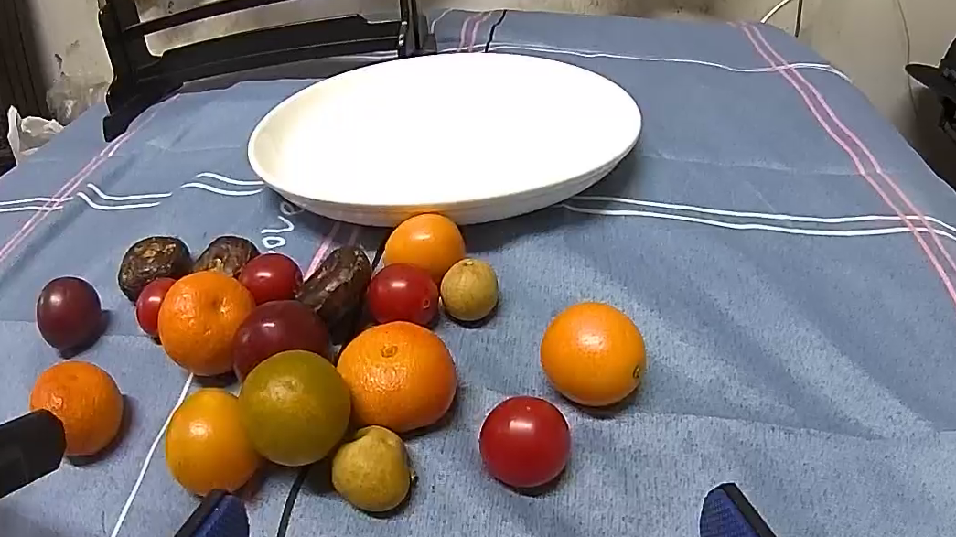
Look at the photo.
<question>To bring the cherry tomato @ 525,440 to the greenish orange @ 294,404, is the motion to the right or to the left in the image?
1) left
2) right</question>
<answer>1</answer>
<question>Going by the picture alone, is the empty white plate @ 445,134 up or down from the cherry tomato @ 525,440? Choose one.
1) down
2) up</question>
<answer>2</answer>
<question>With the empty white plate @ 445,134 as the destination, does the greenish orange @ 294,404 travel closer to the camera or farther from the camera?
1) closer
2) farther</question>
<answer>2</answer>
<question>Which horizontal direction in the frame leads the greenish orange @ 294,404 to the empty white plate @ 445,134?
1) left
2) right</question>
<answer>2</answer>
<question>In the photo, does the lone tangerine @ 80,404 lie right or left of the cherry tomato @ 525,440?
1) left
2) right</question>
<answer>1</answer>
